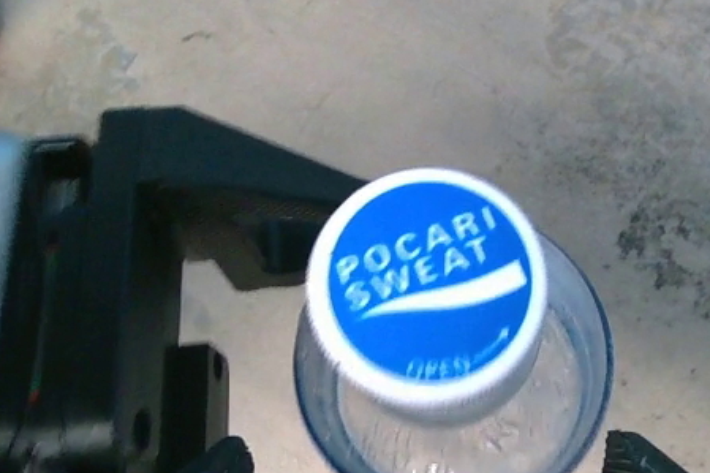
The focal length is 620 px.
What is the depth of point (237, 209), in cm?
13.2
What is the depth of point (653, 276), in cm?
34.4
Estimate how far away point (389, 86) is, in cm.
40.8
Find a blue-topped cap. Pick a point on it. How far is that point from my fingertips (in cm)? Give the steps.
Where the fingertips would meet: pixel (428, 467), depth ≈ 9.6 cm
Blue-topped cap: pixel (427, 266), depth ≈ 7.3 cm
Ahead = object depth - fingertip depth = 7.3 - 9.6 = -2.3 cm
Right of the fingertips ≈ 0.0 cm
Down from the fingertips ≈ -3.1 cm
Straight-line distance = sqrt(ahead^2 + right^2 + down^2) = sqrt((-2.3)^2 + 0.0^2 + (-3.1)^2) = 3.9 cm
